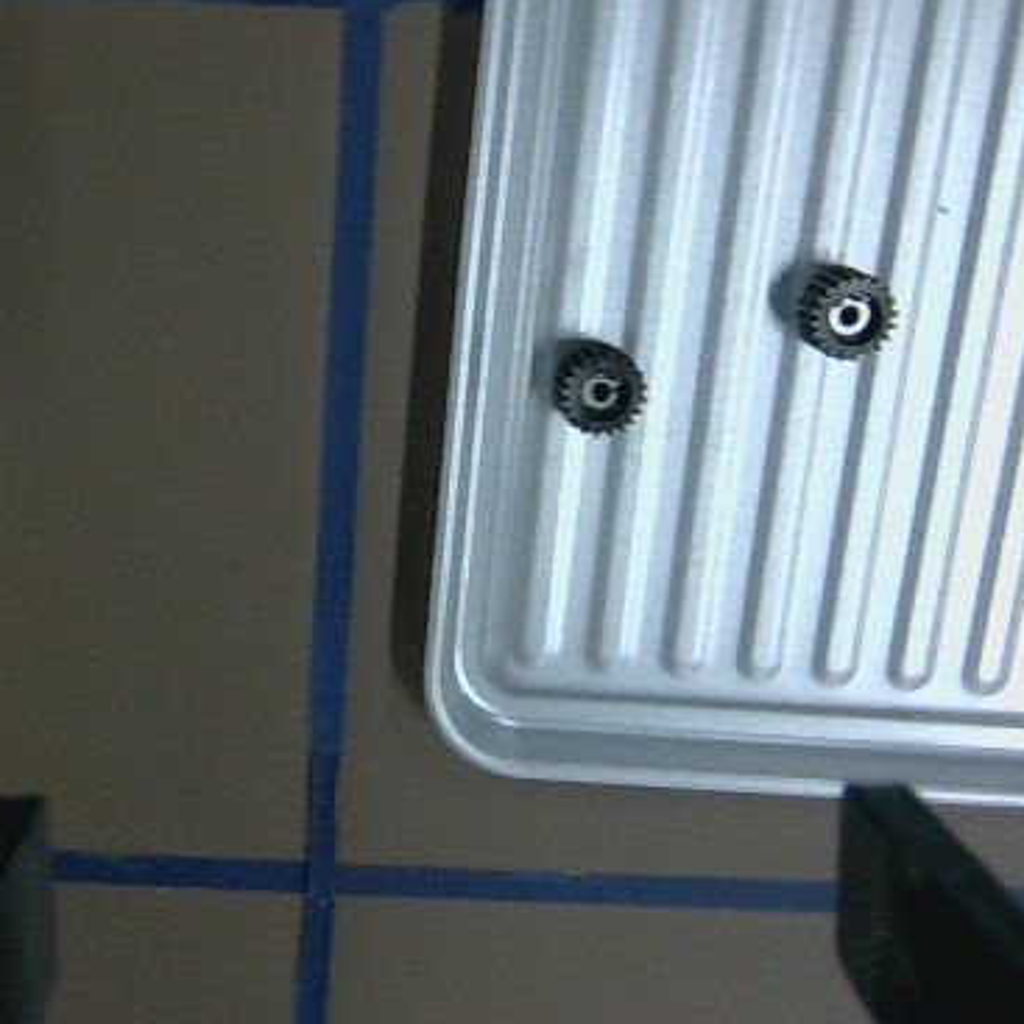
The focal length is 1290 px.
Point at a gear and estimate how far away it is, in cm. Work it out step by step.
Location: (598, 383)
Opposite edges: (553, 387), (645, 387)
Size in pixels = 645 − 553 = 92 px
Actual size ≈ 2.2 cm
Depth = focal length × actual size ÷ size in pixels = 1290 × 2.2 ÷ 92 = 30.8 cm
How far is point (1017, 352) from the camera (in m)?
0.323
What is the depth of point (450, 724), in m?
0.337
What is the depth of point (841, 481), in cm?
33.1
